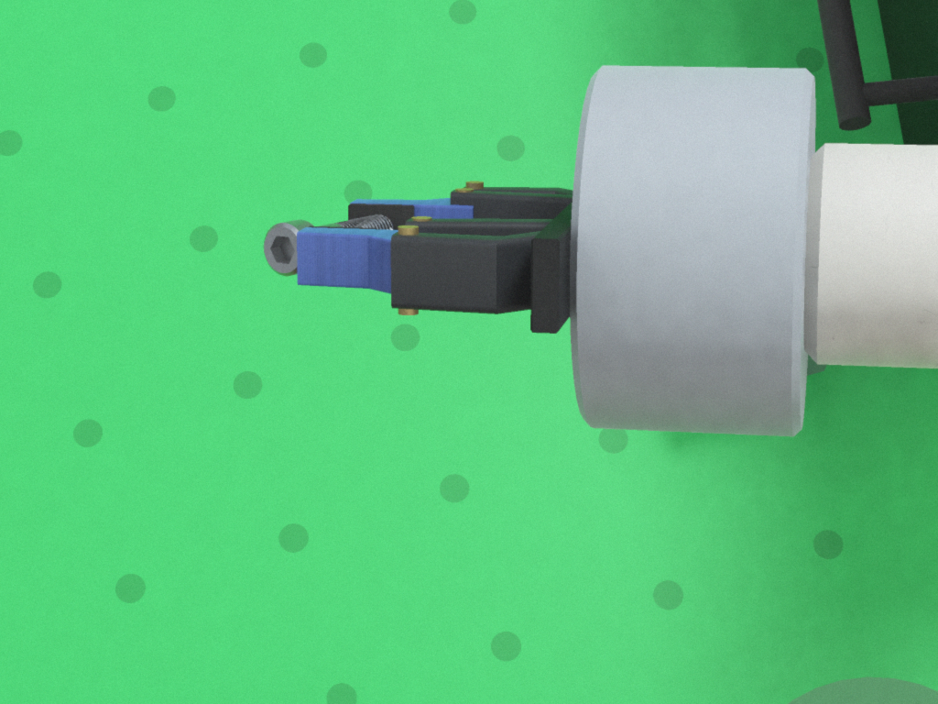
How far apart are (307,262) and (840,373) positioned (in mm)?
335

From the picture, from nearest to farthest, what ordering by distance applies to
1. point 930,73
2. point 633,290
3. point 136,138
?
point 633,290, point 930,73, point 136,138

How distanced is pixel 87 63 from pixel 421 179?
13.2 centimetres

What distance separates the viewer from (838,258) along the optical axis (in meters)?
0.492

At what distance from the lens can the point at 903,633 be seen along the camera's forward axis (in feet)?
2.515

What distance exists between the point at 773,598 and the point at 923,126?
0.171 m

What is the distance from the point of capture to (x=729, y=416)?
19.75 inches

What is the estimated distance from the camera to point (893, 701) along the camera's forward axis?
71.1cm

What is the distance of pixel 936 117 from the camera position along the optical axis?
76.3cm

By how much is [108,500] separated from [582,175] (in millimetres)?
344

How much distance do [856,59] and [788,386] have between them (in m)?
0.291

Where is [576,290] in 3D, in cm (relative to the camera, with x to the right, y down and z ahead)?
(2.3, -1.3, 48.6)

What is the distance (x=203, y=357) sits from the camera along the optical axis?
2.626ft

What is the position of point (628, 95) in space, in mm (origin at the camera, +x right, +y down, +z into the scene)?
(35, -56, 498)

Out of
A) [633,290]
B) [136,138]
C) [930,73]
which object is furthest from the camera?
[136,138]

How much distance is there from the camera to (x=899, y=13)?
0.802 metres

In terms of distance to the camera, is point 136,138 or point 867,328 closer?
point 867,328

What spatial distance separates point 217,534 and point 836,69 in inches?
10.33

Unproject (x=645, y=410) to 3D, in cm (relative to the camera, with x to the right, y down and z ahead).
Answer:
(3.9, 1.3, 50.3)

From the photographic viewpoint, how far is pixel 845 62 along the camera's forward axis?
752 millimetres

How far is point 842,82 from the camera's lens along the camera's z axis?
2.464 ft

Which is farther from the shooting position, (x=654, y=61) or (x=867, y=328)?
(x=654, y=61)
